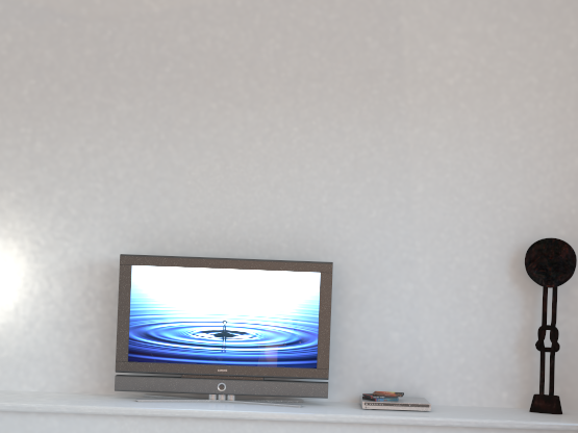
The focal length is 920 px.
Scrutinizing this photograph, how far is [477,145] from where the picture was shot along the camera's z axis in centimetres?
617

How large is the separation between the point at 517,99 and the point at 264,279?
6.85ft

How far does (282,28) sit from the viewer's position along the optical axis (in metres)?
6.27

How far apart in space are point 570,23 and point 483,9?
1.94ft

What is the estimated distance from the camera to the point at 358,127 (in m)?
6.20

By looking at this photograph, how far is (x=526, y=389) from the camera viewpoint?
19.8 feet

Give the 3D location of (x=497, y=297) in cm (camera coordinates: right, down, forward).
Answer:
(139, 54, 609)

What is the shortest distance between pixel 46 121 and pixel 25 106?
17 cm

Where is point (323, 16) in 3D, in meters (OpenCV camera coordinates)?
(0.23, -1.33, 6.27)

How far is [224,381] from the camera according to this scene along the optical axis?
5.85 meters

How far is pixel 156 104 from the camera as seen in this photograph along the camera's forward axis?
6.25 metres

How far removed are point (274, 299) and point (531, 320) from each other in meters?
1.73

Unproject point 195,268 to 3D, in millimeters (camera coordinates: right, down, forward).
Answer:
(-595, 331, 5914)

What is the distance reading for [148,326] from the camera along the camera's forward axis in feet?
19.3

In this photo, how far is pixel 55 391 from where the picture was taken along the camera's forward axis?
611 cm

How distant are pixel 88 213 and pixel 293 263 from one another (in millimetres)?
1425

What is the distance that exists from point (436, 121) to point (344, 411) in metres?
2.04

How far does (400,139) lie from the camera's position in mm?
6188
